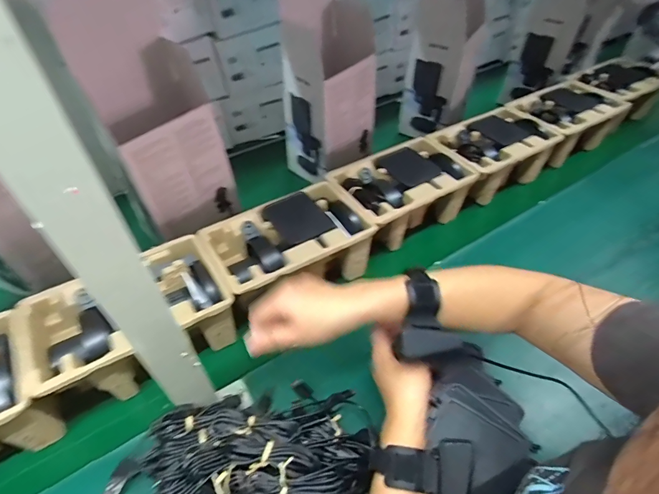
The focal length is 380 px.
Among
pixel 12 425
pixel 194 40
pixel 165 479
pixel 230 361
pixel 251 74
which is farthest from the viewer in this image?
pixel 251 74

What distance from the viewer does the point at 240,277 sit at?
51.8 cm

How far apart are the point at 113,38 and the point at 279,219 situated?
44.7cm

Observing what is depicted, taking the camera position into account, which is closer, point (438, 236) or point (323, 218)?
point (323, 218)

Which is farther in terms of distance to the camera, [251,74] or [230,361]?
[251,74]

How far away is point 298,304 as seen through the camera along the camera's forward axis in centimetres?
38.9

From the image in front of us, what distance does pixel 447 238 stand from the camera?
84.2 cm

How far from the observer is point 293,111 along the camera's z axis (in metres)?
0.723

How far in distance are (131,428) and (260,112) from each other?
66.0 cm

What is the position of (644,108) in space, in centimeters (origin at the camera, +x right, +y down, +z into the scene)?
(69.2, -30.4, 83.4)

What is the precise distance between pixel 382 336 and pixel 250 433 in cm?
17.5

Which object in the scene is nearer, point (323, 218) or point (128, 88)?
point (323, 218)

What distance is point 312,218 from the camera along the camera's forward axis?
22.98 inches

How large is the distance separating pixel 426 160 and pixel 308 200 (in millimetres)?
229

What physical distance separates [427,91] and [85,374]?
0.787 m

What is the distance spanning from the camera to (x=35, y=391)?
0.386 meters

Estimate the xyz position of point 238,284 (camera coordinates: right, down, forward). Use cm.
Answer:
(-11.6, 4.8, 48.4)

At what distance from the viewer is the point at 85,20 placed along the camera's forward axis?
633 millimetres

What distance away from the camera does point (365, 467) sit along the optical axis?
37.6 centimetres

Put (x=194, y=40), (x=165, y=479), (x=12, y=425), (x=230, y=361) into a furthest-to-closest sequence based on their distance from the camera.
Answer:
(x=194, y=40) > (x=230, y=361) > (x=12, y=425) > (x=165, y=479)

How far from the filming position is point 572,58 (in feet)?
3.277

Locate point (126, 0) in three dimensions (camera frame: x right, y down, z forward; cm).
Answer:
(-34.1, -41.3, 63.7)

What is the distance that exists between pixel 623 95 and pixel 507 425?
0.769 metres
